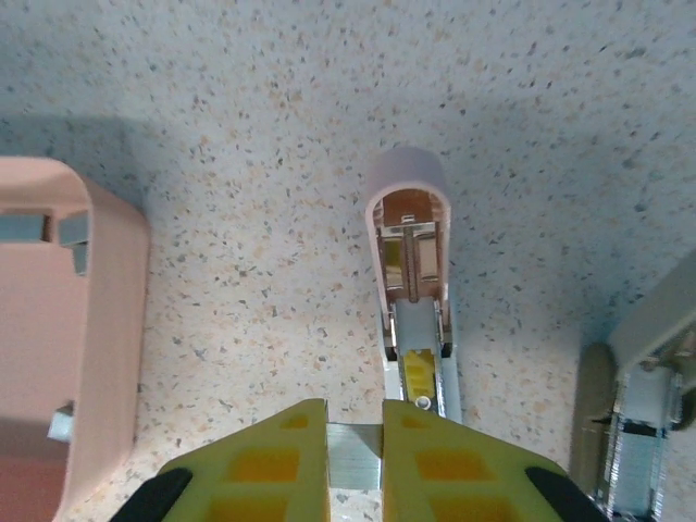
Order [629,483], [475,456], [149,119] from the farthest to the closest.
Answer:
1. [149,119]
2. [629,483]
3. [475,456]

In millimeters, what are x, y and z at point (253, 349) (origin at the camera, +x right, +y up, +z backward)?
(-40, -35, -176)

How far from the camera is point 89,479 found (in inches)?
5.76

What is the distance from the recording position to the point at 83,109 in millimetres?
197

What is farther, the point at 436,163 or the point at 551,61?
the point at 551,61

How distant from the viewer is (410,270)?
0.442 feet

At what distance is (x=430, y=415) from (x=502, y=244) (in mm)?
102

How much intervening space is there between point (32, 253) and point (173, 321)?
7.7 cm

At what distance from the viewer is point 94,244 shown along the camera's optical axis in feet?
0.463

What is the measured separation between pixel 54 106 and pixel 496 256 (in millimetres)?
212

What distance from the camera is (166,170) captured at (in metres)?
0.188

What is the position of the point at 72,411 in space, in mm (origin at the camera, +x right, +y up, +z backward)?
(-120, -63, -183)

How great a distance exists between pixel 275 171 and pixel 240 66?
0.051 m

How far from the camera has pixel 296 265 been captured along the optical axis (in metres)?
0.176

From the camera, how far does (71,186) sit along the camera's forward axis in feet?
0.566

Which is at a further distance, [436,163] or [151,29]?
[151,29]

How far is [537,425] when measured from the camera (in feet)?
0.520
